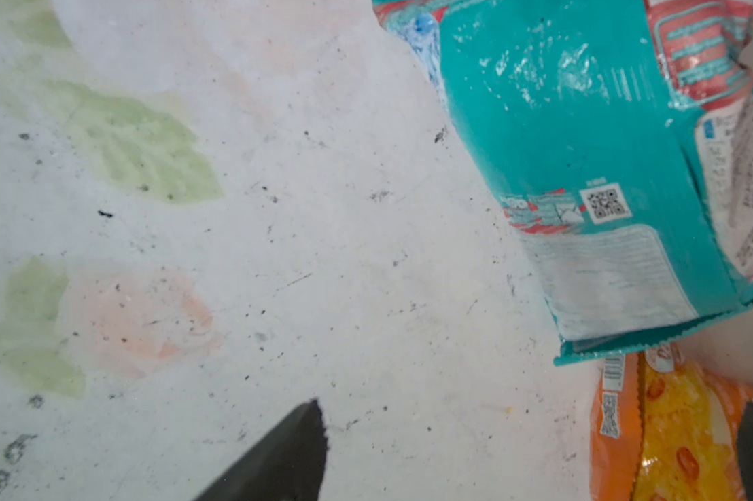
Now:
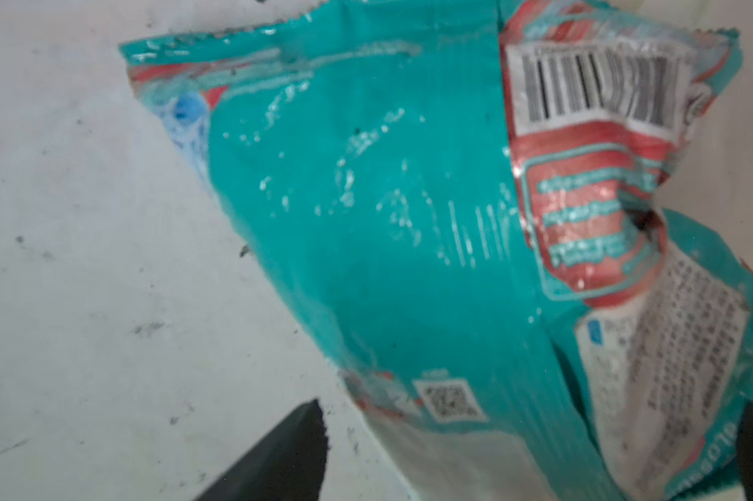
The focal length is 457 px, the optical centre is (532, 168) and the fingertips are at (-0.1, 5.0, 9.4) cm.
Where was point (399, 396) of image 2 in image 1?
[567, 209]
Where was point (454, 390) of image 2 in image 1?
[609, 193]
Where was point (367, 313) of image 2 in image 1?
[549, 145]
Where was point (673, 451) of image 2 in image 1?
out of view
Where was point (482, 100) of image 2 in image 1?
out of view
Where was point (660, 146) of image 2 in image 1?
[745, 8]
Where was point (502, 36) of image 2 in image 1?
out of view
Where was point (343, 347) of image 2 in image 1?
[525, 181]
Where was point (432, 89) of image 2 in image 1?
out of view
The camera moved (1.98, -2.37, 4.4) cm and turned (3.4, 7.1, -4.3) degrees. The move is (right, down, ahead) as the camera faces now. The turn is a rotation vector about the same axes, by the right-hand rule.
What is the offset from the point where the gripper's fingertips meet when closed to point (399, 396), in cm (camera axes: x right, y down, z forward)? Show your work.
Match in image 1: (567, 209)
Lens distortion: small
With the camera's turn undone = (567, 209) rotated by (-3.4, -7.1, 4.3) degrees = (506, 237)
Shift in y = 237 - 396 = -159 px
Pixels from centre = 237 - 168 = 69 px
Depth = (focal length * move down - pixels from centre * move ahead) / shift = (457 * (-2.37) - 69 * 4.4) / (-159) = (-1083.09 - 303.6) / (-159) = -1386.69 / (-159) = 8.7 cm
Right of the camera: about -2.5 cm
Down from the camera: about 4.0 cm
From the fingertips = (right, down, depth) - fingertips = (-2.5, 4.0, 8.7) - (-0.1, 5.0, 9.4) = (-2.4, -1.0, -0.7) cm
Between the fingers? maybe
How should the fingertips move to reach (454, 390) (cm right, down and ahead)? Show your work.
Match in image 1: (609, 193)
Lens distortion: small, but non-square pixels can throw off triangulation
Depth by eye: about 8.6 cm
Right of the camera: about -1.4 cm
Down from the camera: about 3.9 cm
From the fingertips = (right, down, depth) - fingertips = (-1.4, 3.9, 8.6) - (-0.1, 5.0, 9.4) = (-1.3, -1.1, -0.8) cm
Between the fingers? maybe
